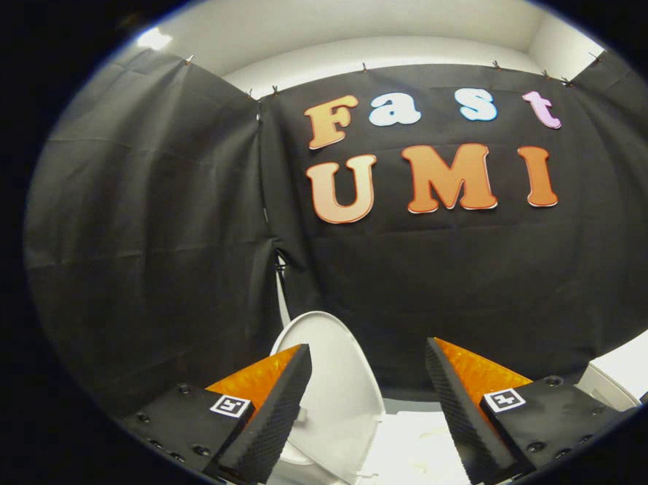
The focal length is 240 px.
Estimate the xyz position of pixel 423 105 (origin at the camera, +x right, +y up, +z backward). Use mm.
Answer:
(474, 839, -974)

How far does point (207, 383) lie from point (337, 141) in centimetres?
145.5

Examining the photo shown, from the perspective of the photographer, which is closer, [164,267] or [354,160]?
[164,267]

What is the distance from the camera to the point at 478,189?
2.857 ft

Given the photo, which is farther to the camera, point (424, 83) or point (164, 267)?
point (424, 83)

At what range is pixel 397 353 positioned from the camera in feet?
3.521

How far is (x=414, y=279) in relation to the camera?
1.004 meters

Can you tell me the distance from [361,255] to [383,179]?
422 millimetres

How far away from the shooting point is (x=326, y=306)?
127.5cm

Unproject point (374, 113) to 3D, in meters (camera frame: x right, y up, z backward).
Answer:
(0.228, 0.789, -1.073)

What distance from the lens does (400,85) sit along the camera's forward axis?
3.369 feet

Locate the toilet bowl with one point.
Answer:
(416,451)

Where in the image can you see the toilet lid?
[332, 386]

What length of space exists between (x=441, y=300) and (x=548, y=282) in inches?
21.66

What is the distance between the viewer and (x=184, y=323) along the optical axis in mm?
760

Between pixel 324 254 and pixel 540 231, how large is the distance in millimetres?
1069

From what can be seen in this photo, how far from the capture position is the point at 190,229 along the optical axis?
84.9 cm

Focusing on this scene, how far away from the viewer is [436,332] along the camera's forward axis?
3.173ft

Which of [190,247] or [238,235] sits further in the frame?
[238,235]
